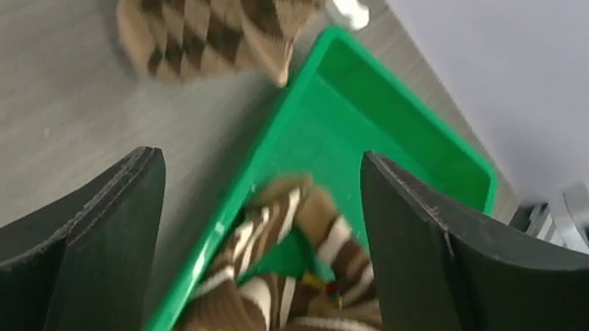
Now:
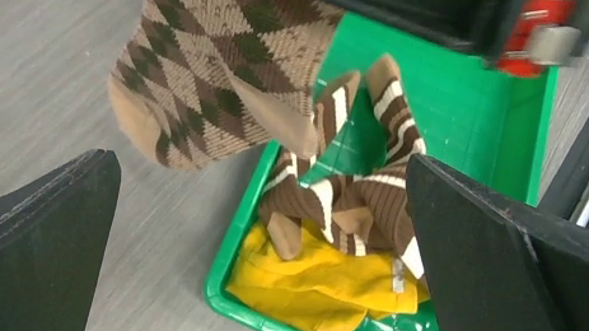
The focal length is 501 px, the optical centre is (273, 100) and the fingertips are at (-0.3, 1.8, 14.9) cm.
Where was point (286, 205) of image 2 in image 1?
[221, 315]
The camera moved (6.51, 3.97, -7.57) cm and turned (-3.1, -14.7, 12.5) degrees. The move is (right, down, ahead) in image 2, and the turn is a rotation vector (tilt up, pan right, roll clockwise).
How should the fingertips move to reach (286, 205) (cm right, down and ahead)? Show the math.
In image 1: (221, 315)
Lens distortion: small
With the camera's turn undone = (221, 315) rotated by (3.1, 14.7, -12.5) degrees = (394, 279)
Shift in x = 394 - 286 = 108 px
Pixels from centre = 394 - 273 = 121 px
Depth = (focal length · move right - pixels from centre · move ahead) / shift = (501 · 6.51 - 121 · (-7.57)) / 108 = (3261.51 - (-915.97)) / 108 = 4177.48 / 108 = 38.7 cm
Right of the camera = (x - centre x) · depth / focal length = (286 - 273) · 38.7 / 501 = 1.0 cm
Down from the camera = (y - centre y) · depth / focal length = (205 - 100) · 38.7 / 501 = 8.1 cm
From the fingertips = (right, down, depth) - fingertips = (1.0, 8.1, 38.7) - (-0.3, 1.8, 14.9) = (1.3, 6.3, 23.8) cm
Between the fingers? no
